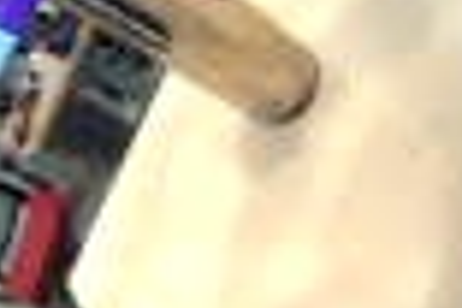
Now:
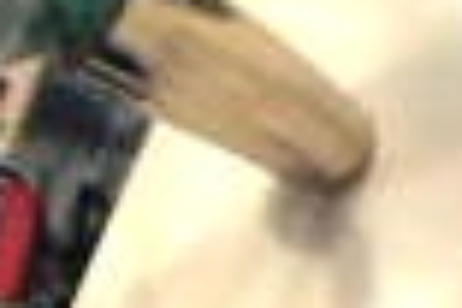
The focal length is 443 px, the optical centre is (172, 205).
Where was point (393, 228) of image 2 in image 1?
[336, 148]
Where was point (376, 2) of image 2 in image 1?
out of view
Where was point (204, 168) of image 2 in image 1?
[189, 129]
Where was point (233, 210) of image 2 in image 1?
[209, 158]
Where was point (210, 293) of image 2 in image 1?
[185, 231]
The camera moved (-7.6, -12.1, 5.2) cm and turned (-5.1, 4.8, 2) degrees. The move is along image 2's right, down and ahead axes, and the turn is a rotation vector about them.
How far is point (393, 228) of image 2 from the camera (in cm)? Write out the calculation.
Same point in image 1: (336, 148)
Lens distortion: too large to triangulate
Depth ≈ 36.9 cm
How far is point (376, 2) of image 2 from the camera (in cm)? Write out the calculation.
Same point in image 1: out of view, so can't triangulate
Depth ≈ 43.6 cm
